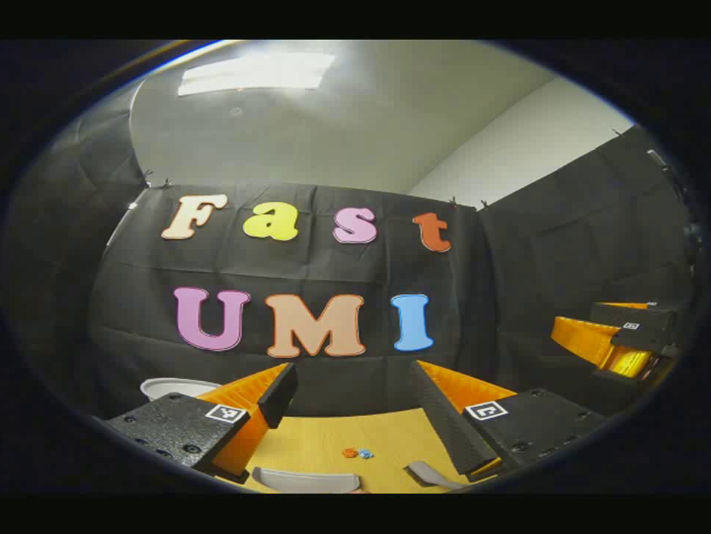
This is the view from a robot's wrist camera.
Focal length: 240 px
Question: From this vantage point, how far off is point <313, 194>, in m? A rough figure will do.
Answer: approx. 1.03 metres

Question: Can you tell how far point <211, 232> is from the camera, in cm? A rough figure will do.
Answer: approx. 86 centimetres

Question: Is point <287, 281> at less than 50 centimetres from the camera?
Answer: no

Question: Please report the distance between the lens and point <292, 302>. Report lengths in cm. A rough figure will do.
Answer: approx. 83 centimetres

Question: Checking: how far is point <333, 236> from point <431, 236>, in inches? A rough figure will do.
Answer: approx. 18 inches

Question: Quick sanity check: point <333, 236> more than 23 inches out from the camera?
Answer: yes

